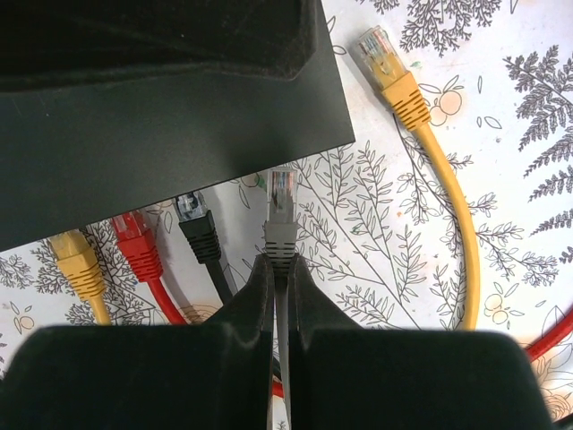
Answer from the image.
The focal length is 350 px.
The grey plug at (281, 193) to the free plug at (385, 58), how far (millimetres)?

Roughly 69 mm.

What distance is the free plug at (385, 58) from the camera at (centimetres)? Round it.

Approximately 14 cm.

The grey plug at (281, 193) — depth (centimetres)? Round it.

Somewhere near 14 cm.

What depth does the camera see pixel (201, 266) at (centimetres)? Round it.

17 cm.

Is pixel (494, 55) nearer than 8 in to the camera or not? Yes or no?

Yes

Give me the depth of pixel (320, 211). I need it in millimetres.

About 165 mm.

